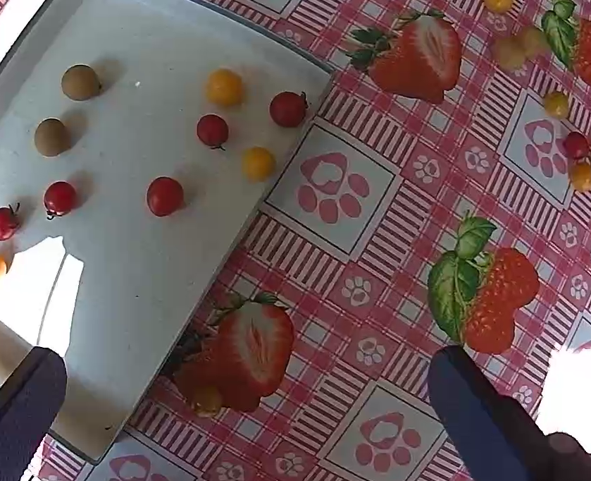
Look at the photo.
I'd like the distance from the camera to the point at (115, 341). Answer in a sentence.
The point at (115, 341) sits 0.258 metres from the camera.
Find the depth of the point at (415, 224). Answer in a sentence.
From the viewpoint of this photo, the point at (415, 224) is 0.277 metres away.
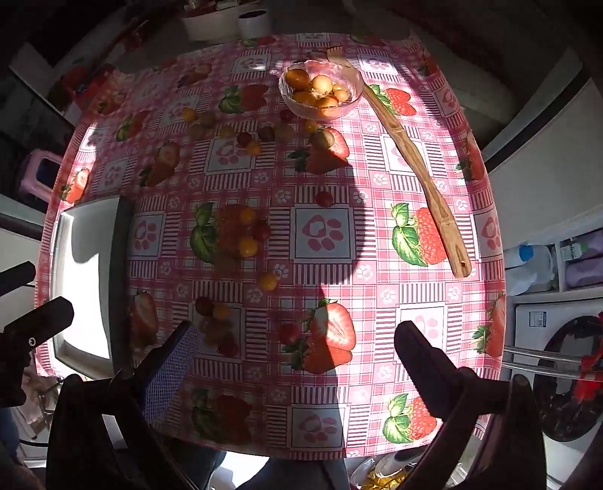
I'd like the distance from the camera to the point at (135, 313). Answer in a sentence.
The point at (135, 313) sits 0.267 metres from the camera.
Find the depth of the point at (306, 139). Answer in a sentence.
From the viewpoint of this photo, the point at (306, 139) is 0.296 metres away.
